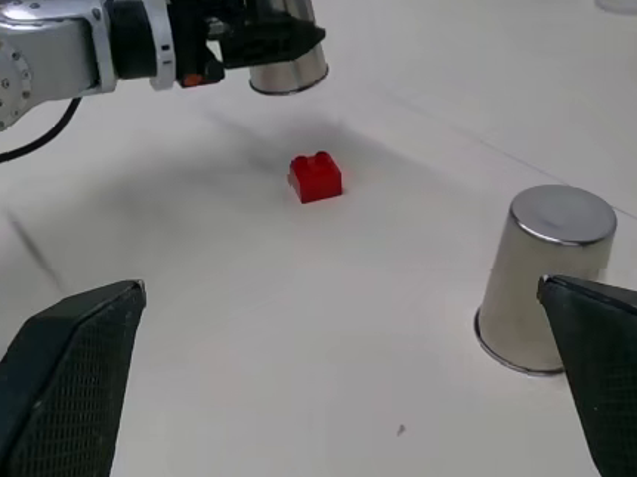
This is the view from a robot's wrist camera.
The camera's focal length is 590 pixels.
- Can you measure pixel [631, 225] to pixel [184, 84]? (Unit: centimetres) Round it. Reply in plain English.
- Close to 30 cm.
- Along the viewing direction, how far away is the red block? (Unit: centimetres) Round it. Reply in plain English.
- It's about 41 cm away.
